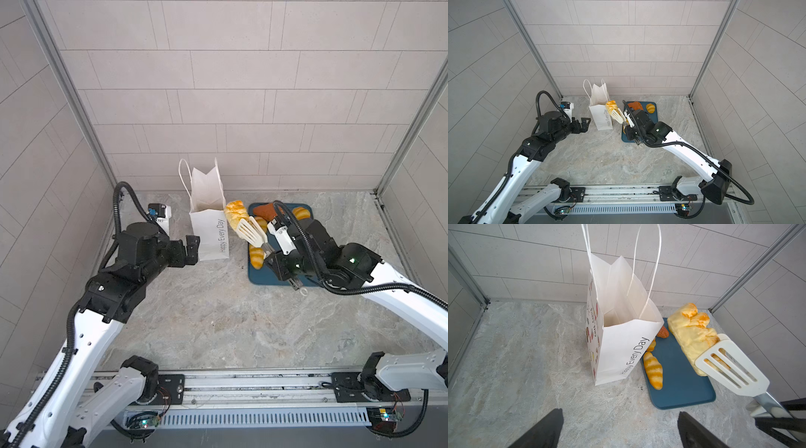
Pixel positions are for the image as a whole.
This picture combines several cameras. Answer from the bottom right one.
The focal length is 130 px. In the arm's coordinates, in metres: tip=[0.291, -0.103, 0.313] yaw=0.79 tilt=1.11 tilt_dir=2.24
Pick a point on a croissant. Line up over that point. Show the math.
Croissant: pixel (653, 371)
Going straight down, the gripper lands at: (593, 434)
Error right in the picture ≈ 0.184 m
Error up in the picture ≈ 0.167 m
Picture right, in the arm's axes = (cos(yaw), sin(yaw)) = (cos(0.79), sin(0.79)) = (0.704, 0.710)
Picture up, in the arm's axes = (-sin(yaw), cos(yaw)) = (-0.710, 0.704)
Move = error right × picture right + error up × picture up = 0.184 × (0.704, 0.710) + 0.167 × (-0.710, 0.704) = (0.011, 0.248) m
Target = tip + move = (0.291, -0.103) + (0.011, 0.248) = (0.302, 0.145) m
Length of the move = √(0.011² + 0.248²) = 0.248 m
Lined up already (within 0.02 m)? 0.248 ≥ 0.02, so no
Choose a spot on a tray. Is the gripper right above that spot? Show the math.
Tray: pixel (680, 388)
Going straight down, the gripper lands at: (593, 434)
Error right in the picture ≈ 0.300 m
Error up in the picture ≈ 0.128 m
Picture right, in the arm's axes = (cos(yaw), sin(yaw)) = (cos(0.79), sin(0.79)) = (0.704, 0.710)
Picture up, in the arm's axes = (-sin(yaw), cos(yaw)) = (-0.710, 0.704)
Move = error right × picture right + error up × picture up = 0.300 × (0.704, 0.710) + 0.128 × (-0.710, 0.704) = (0.120, 0.303) m
Target = tip + move = (0.291, -0.103) + (0.120, 0.303) = (0.411, 0.200) m
Length of the move = √(0.120² + 0.303²) = 0.326 m
Lined up (within 0.02 m)? 0.326 ≥ 0.02, so no
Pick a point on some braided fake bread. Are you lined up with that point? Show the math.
Braided fake bread: pixel (690, 334)
Going straight down, the gripper lands at: (593, 434)
Error right in the picture ≈ 0.107 m
Error up in the picture ≈ 0.100 m
Picture right, in the arm's axes = (cos(yaw), sin(yaw)) = (cos(0.79), sin(0.79)) = (0.704, 0.710)
Picture up, in the arm's axes = (-sin(yaw), cos(yaw)) = (-0.710, 0.704)
Move = error right × picture right + error up × picture up = 0.107 × (0.704, 0.710) + 0.100 × (-0.710, 0.704) = (0.004, 0.146) m
Target = tip + move = (0.291, -0.103) + (0.004, 0.146) = (0.295, 0.043) m
Length of the move = √(0.004² + 0.146²) = 0.146 m
Lined up (within 0.02 m)? 0.146 ≥ 0.02, so no
